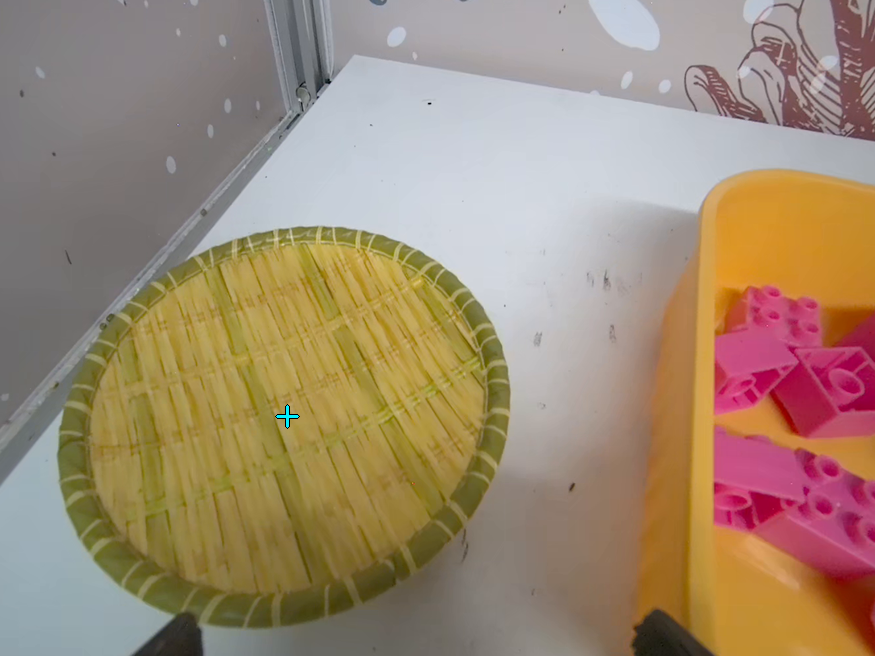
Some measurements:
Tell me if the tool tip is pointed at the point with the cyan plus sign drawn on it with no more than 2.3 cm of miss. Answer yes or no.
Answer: no
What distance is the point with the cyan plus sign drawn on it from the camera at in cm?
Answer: 19.2 cm
